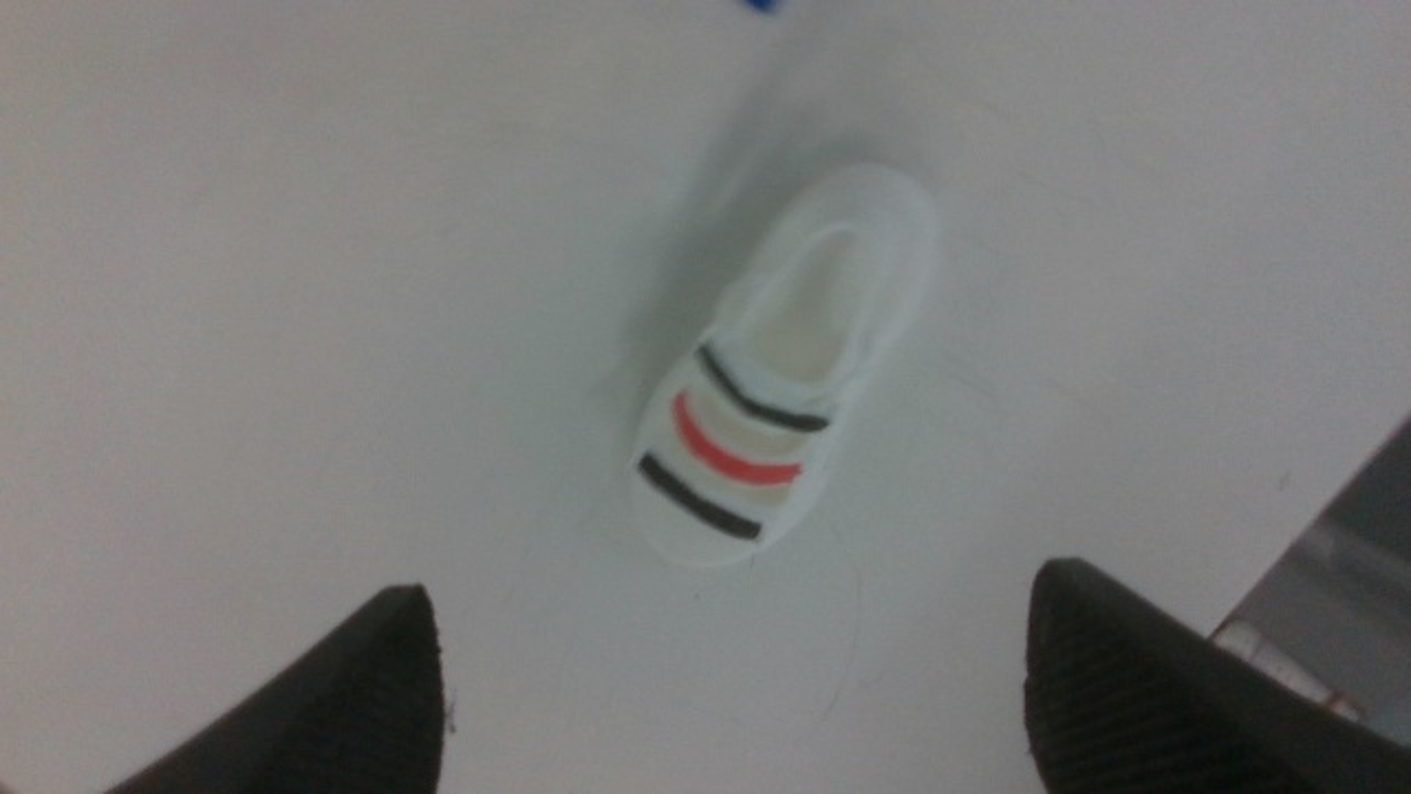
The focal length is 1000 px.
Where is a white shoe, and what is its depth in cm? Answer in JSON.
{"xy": [772, 378], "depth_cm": 26.0}
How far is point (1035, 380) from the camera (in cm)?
28.2
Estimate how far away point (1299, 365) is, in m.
0.264
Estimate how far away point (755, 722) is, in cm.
32.6
